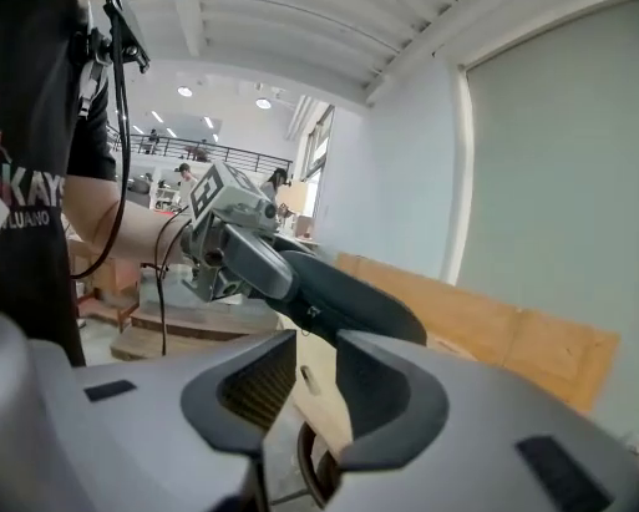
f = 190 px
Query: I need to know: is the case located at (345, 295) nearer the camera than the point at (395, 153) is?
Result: Yep
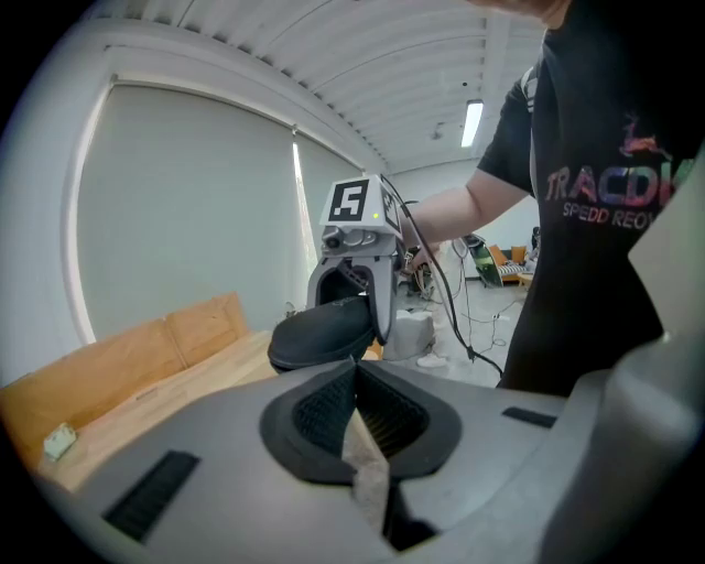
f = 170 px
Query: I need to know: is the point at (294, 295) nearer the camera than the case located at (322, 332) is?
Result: Nope
